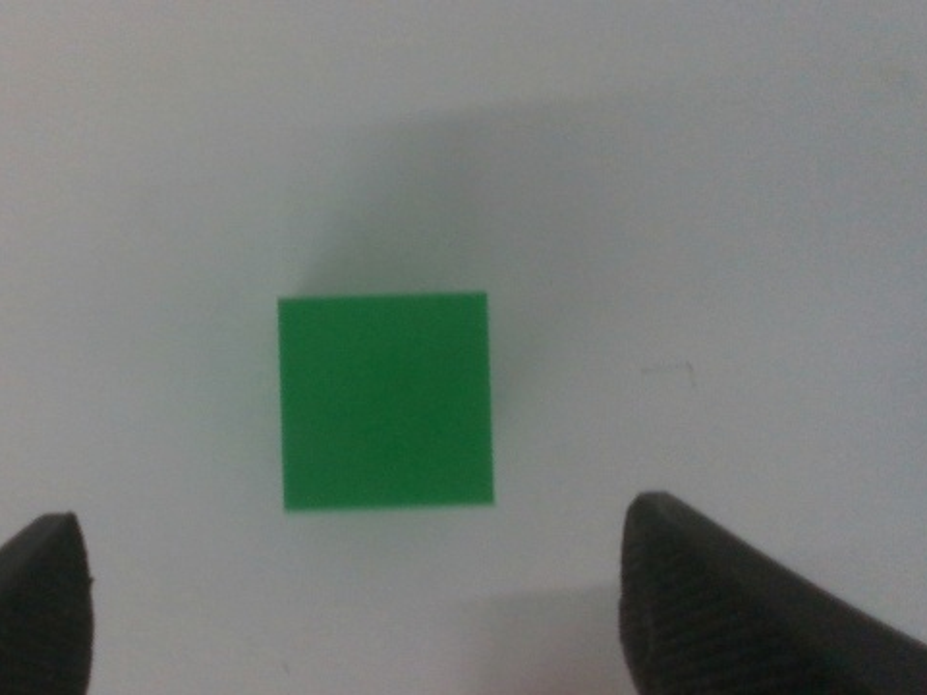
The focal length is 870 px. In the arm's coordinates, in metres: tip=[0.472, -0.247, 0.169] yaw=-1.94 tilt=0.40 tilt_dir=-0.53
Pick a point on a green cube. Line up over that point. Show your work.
Green cube: pixel (385, 360)
Spot straight below the gripper: (332, 491)
Offset right in the picture ≈ 0.014 m
Offset up in the picture ≈ 0.031 m
Picture right, in the arm's axes = (cos(yaw), sin(yaw)) = (cos(-1.94), sin(-1.94)) = (-0.361, -0.933)
Picture up, in the arm's axes = (-sin(yaw), cos(yaw)) = (0.933, -0.361)
Move = offset right * picture right + offset up * picture up = 0.014 * (-0.361, -0.933) + 0.031 * (0.933, -0.361) = (0.024, -0.024) m
Target = tip + move = (0.472, -0.247) + (0.024, -0.024) = (0.496, -0.271) m
Length of the move = sqrt(0.024^2 + (-0.024)^2) = 0.034 m
Lined up before moving (within 0.02 m)? 0.034 >= 0.02, so no
